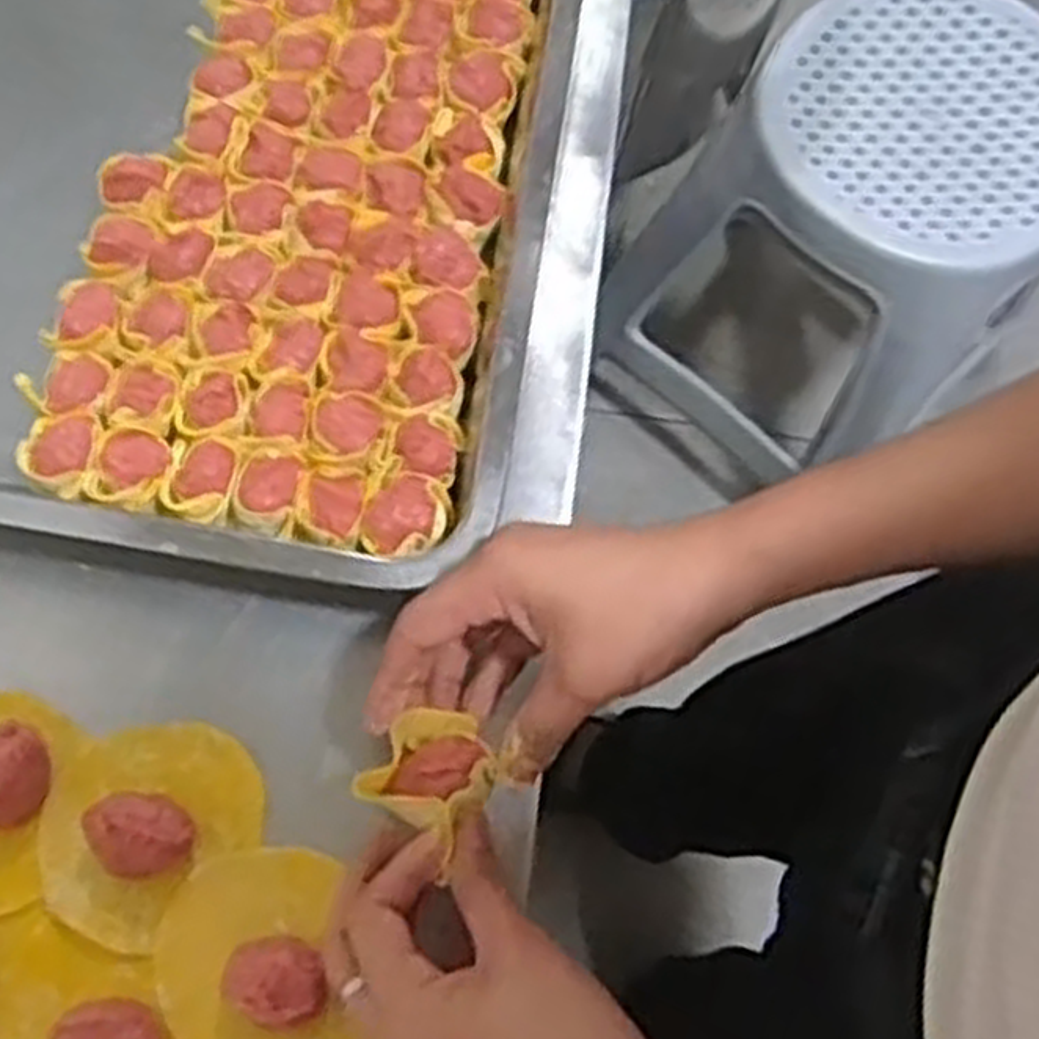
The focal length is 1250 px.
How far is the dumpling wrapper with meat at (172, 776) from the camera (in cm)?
47.2
